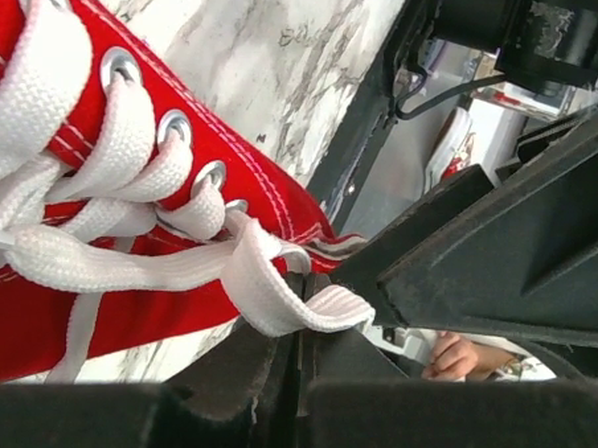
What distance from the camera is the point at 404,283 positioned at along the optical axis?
130mm

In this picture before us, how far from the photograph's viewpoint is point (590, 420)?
0.105 ft

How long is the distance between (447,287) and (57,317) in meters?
0.09

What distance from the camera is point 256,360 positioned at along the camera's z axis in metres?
0.09

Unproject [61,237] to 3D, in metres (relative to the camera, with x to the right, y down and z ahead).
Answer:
(-0.039, 0.002, 0.096)

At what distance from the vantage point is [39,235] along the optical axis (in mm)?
92

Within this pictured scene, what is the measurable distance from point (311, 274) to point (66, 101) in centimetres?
8.1

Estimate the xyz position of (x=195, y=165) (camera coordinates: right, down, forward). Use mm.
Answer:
(-20, -11, 110)

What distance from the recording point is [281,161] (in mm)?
308

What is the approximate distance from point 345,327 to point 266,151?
191 mm

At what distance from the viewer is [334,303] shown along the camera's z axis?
0.387 feet

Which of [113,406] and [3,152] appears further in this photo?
[3,152]

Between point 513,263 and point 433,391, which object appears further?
point 513,263

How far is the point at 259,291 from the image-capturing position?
0.10m

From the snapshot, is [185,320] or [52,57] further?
[185,320]

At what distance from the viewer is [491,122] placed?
2.815 feet

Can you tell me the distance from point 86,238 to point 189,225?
0.83 inches

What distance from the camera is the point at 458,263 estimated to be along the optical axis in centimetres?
13.2

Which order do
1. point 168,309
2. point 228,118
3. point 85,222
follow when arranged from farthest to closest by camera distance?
point 228,118 > point 168,309 > point 85,222

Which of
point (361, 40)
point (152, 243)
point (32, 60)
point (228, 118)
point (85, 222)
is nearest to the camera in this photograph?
point (32, 60)

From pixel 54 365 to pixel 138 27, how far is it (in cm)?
9.4

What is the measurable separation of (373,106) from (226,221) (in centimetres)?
33.4

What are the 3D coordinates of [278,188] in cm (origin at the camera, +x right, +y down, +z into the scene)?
(-0.5, -0.9, 14.9)
